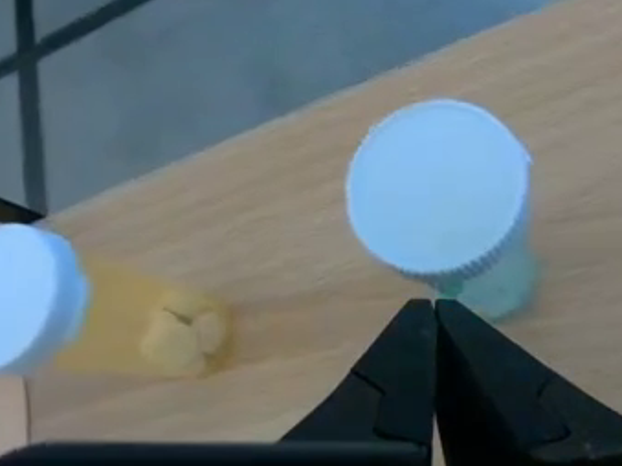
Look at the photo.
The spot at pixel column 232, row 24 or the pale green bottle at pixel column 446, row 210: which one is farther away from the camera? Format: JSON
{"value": "spot at pixel column 232, row 24"}
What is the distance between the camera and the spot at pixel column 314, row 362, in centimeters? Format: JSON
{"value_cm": 13.3}
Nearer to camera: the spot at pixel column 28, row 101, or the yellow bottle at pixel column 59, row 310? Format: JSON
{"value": "yellow bottle at pixel column 59, row 310"}
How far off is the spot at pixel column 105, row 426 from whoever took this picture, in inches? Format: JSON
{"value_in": 5.9}
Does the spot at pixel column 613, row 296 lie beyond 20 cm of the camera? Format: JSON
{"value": false}
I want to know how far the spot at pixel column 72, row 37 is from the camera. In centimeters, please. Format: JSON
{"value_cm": 163.7}
